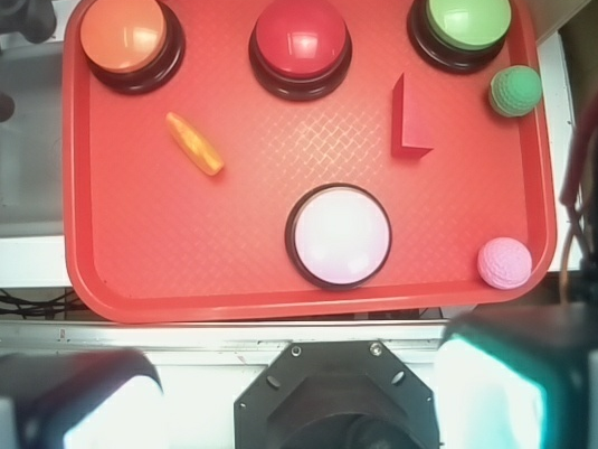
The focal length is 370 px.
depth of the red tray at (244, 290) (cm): 31.1
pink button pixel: (341, 236)
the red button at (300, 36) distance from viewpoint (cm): 29.5
